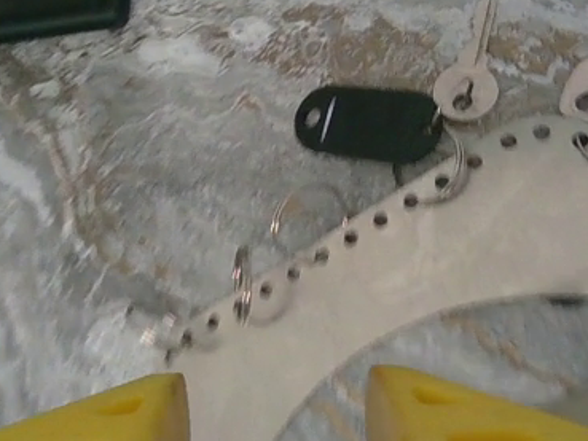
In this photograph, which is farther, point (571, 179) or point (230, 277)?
point (230, 277)

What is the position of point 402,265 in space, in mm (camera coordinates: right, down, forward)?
(30, 12, 176)

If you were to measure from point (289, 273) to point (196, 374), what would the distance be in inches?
1.68

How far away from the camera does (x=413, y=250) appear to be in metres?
0.176

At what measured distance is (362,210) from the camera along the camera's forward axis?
184mm

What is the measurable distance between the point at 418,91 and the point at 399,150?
0.018m

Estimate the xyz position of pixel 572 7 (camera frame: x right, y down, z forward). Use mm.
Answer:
(78, -60, 172)

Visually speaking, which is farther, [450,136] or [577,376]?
[450,136]

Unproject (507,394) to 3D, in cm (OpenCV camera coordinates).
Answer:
(5.3, 4.3, 16.0)

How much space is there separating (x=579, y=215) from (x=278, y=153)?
0.292 ft

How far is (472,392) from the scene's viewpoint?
0.276 ft

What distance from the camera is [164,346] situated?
0.201m

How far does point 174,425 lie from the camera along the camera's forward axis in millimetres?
86

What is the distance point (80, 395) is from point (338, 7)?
155mm

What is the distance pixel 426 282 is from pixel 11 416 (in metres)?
0.151

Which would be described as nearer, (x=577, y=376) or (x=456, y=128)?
(x=577, y=376)

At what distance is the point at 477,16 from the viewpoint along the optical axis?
0.182 m

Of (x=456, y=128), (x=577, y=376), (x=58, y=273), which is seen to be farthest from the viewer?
(x=58, y=273)

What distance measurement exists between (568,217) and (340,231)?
0.061m

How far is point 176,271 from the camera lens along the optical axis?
205mm

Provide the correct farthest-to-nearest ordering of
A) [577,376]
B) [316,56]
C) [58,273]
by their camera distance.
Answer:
[58,273] → [316,56] → [577,376]

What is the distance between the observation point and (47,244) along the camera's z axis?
229 mm

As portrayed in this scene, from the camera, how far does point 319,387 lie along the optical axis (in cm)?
17.8
